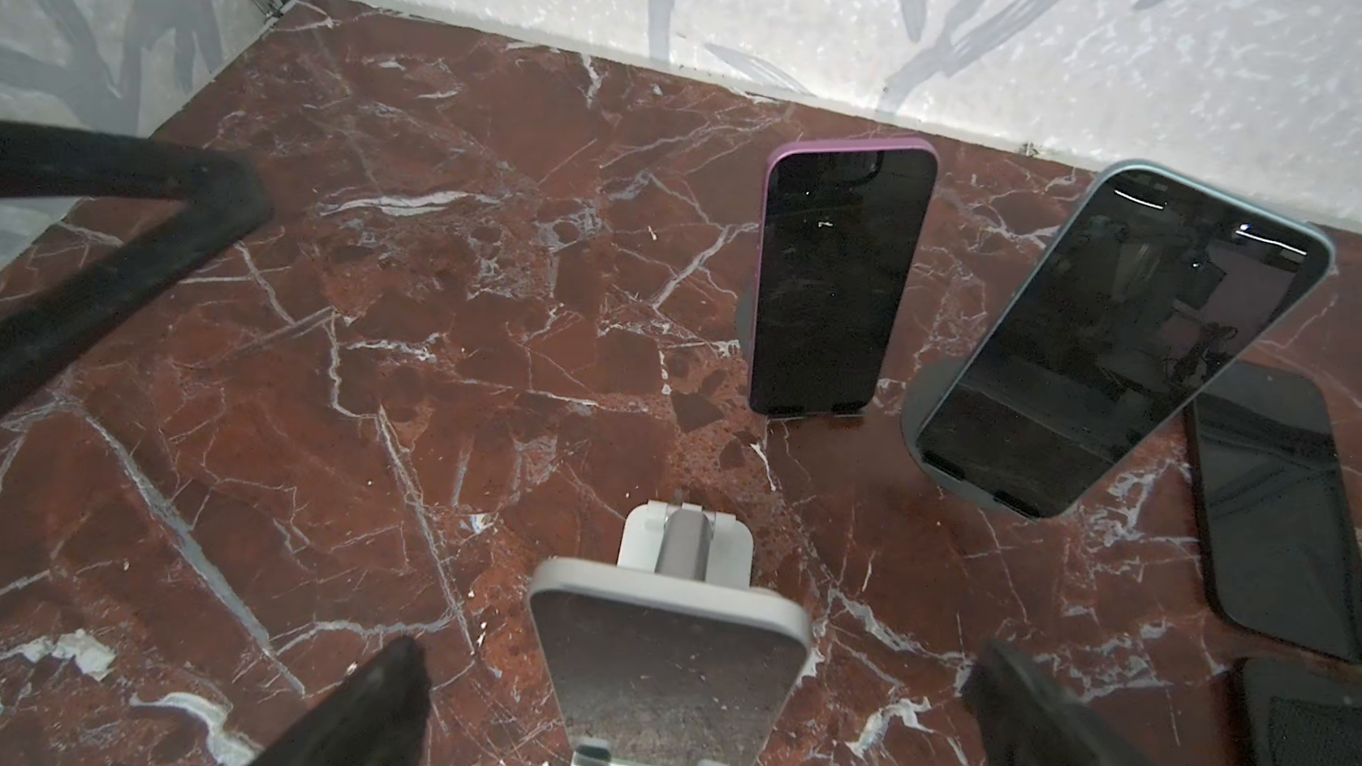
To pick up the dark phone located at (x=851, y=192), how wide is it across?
approximately 6.9 cm
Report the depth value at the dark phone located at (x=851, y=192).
approximately 22.6 cm
